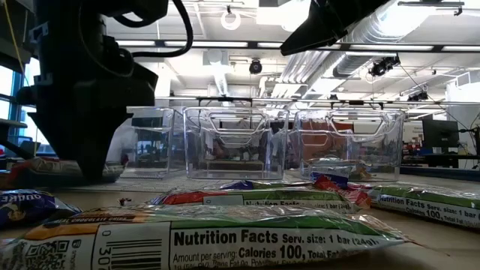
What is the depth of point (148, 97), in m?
0.209
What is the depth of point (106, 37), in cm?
24.4
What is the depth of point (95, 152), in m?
0.235
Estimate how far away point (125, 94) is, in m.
0.192
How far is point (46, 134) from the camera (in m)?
0.253
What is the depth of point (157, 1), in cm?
20.3
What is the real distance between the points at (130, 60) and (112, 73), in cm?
9.0
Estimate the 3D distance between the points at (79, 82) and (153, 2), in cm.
8.7
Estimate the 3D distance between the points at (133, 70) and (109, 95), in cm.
9.8
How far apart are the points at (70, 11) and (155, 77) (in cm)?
9.9
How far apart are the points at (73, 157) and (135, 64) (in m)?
0.122
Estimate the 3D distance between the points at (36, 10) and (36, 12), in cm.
0.2
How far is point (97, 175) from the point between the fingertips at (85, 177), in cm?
2.5
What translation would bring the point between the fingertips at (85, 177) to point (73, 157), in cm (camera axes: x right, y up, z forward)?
-1.8, 2.0, 0.6
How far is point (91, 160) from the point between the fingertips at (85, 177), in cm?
3.8
